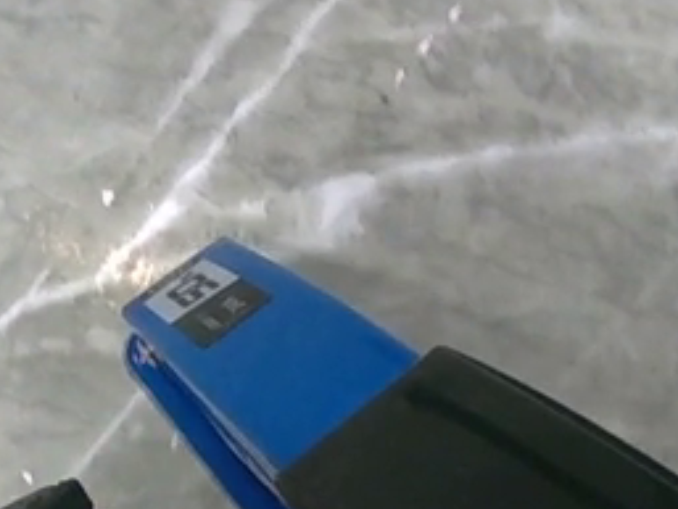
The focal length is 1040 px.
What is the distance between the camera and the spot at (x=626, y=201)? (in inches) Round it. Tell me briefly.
Looks like 9 inches.
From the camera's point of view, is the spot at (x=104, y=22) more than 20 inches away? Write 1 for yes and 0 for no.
0
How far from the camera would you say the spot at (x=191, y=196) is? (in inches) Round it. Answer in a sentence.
It's 9 inches away.
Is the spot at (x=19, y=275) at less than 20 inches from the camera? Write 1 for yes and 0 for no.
1
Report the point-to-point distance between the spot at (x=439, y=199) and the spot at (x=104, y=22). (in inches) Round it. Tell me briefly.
3 inches
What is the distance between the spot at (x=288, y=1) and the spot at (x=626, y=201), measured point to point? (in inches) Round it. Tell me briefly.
Close to 3 inches.
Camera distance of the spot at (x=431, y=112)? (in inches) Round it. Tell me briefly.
Looks like 9 inches.
